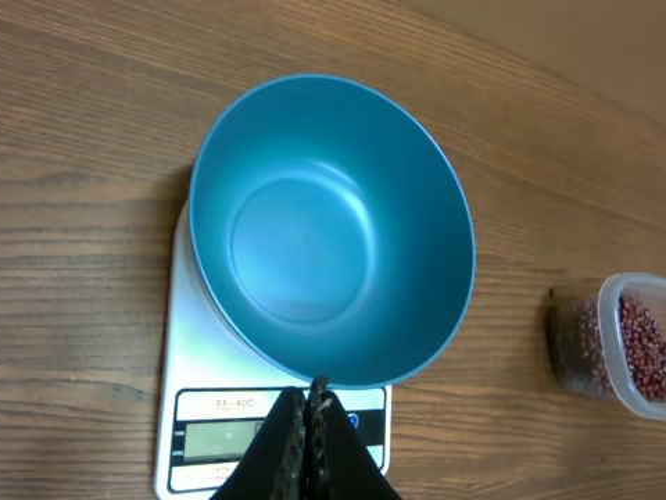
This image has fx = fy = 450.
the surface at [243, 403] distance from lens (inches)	10.4
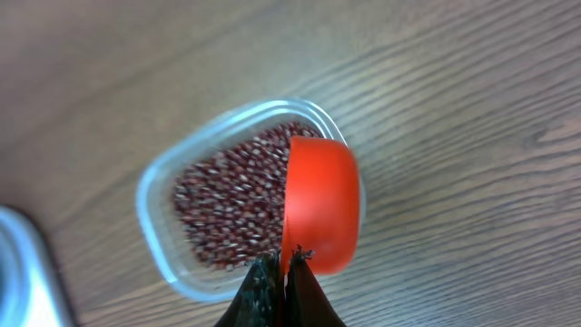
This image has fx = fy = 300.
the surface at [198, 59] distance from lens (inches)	11.4
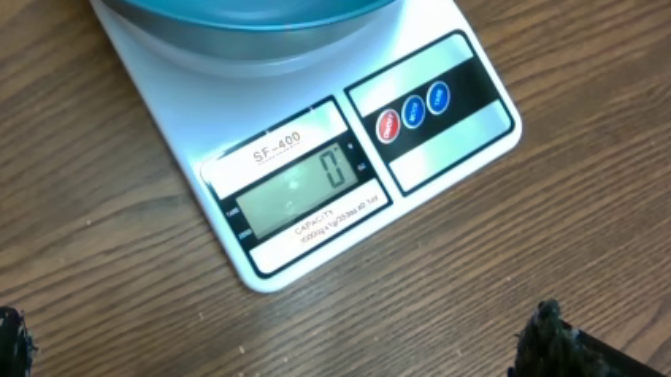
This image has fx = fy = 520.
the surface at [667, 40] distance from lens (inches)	11.8
